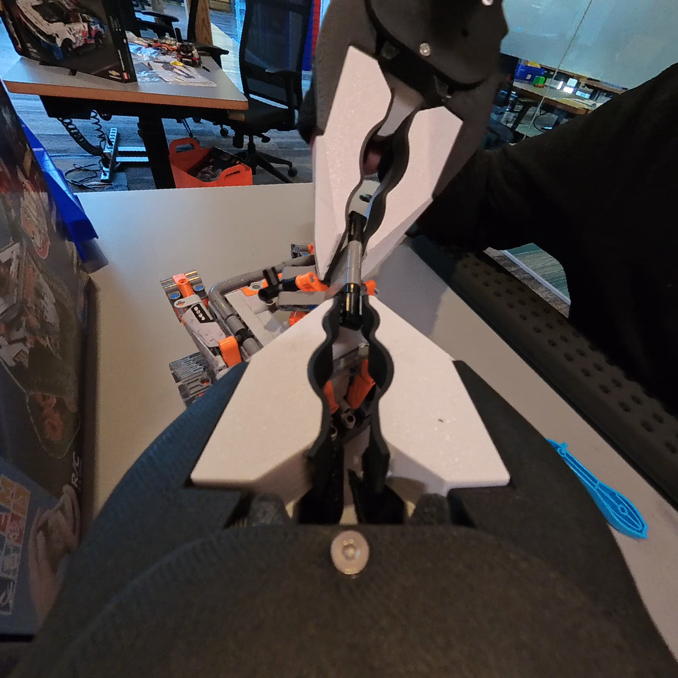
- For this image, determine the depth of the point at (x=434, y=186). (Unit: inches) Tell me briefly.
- In this image, the depth of the point at (x=434, y=186) is roughly 6.1 inches.
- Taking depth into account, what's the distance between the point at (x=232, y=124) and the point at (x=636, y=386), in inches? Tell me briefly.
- From the point at (x=232, y=124) to the point at (x=636, y=386) it is 83.3 inches.
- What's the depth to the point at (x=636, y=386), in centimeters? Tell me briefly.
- The point at (x=636, y=386) is at a depth of 31.0 centimeters.
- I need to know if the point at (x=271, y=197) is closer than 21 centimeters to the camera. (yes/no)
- no
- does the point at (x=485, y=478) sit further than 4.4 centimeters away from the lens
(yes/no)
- yes
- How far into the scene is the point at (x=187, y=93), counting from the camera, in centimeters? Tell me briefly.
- The point at (x=187, y=93) lies at roughly 122.1 centimeters from the camera.
